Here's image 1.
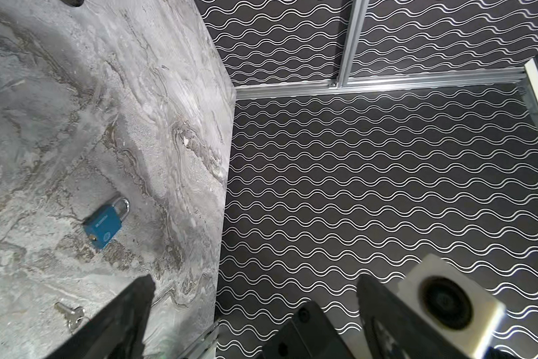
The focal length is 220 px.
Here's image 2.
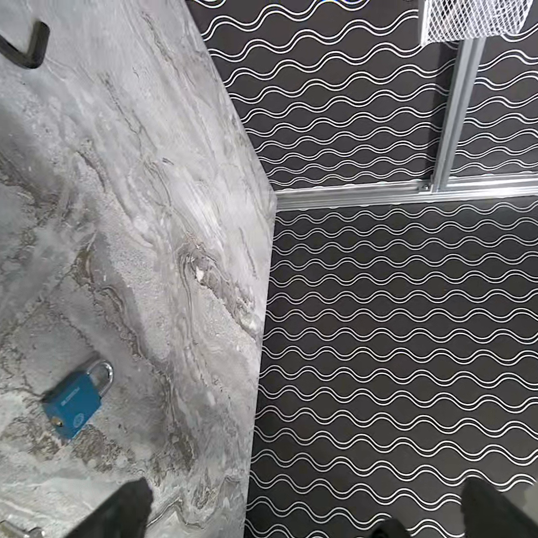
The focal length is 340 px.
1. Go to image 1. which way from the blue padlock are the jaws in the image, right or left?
right
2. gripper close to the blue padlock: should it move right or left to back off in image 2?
right
